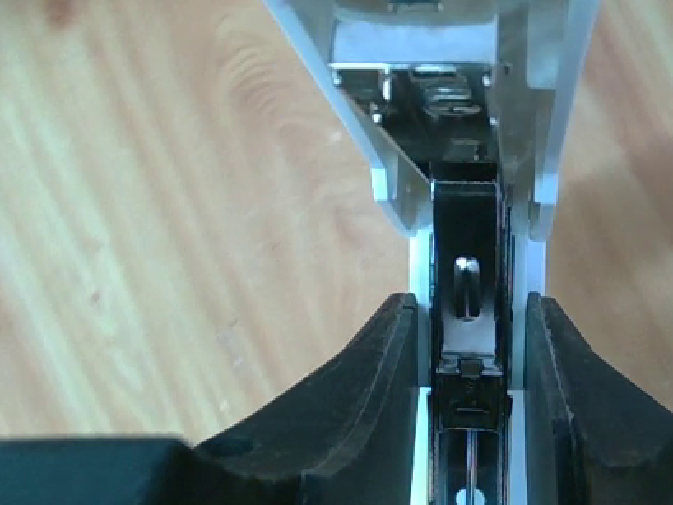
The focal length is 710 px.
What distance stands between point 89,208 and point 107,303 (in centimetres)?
3.3

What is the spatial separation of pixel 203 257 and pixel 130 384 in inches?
2.02

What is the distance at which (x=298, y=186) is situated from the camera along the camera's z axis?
0.232 m

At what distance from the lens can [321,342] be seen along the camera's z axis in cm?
23.2

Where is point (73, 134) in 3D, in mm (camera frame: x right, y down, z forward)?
(-88, -41, 260)

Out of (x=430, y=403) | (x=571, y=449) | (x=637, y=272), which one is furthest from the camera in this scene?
(x=637, y=272)

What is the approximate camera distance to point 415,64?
0.070 metres

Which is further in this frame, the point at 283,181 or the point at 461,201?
the point at 283,181

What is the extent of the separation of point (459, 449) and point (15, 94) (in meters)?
0.209

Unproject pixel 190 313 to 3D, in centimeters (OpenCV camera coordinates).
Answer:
(-4.7, 2.0, 24.8)

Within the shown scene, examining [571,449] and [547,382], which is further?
[547,382]

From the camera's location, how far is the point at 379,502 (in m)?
0.090

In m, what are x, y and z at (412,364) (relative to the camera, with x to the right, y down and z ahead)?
(0.014, 0.020, 0.129)

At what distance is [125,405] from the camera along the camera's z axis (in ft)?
0.846

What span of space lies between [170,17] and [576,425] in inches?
8.30

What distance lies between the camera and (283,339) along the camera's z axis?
23.6 centimetres

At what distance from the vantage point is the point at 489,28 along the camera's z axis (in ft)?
0.208

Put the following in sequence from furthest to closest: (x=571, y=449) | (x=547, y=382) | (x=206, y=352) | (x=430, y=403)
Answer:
(x=206, y=352)
(x=430, y=403)
(x=547, y=382)
(x=571, y=449)

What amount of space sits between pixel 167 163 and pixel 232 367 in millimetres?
71

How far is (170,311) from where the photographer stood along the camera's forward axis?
250mm

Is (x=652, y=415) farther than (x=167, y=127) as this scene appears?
No

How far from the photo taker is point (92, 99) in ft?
0.841

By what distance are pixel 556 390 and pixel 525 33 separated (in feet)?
0.154
